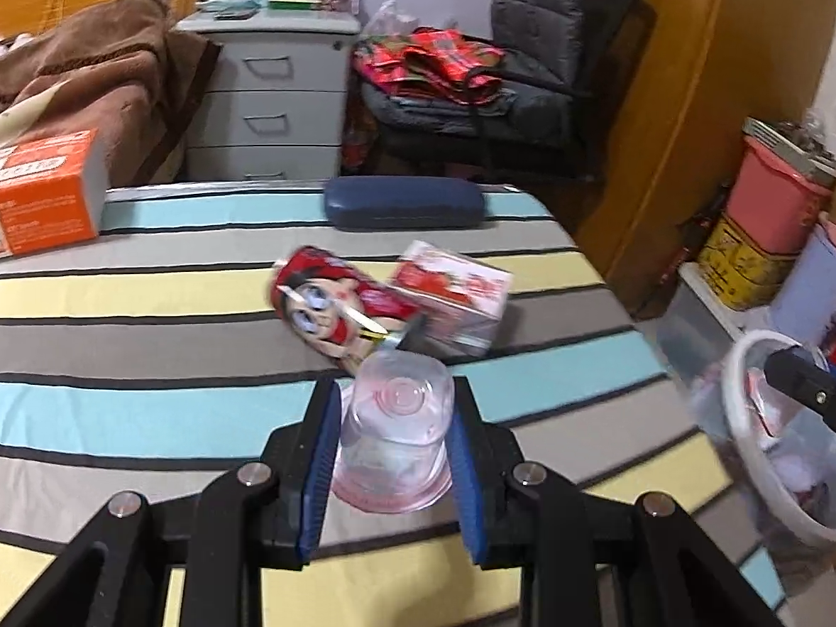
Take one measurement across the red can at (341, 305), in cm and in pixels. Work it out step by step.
True size ≈ 4.8 cm
Opposite edges: (314, 347), (363, 274)
Size in pixels = √((363 - 314)² + (347 - 274)²) = 88 px
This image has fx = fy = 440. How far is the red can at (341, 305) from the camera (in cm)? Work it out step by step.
Depth = focal length · true size / size in pixels = 440 · 4.8 / 88 = 24.0 cm
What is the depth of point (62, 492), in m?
0.152
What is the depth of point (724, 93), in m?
0.640
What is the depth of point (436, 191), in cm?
37.1
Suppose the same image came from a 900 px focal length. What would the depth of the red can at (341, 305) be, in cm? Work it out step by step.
Depth = focal length · true size / size in pixels = 900 · 4.8 / 88 = 49.1 cm
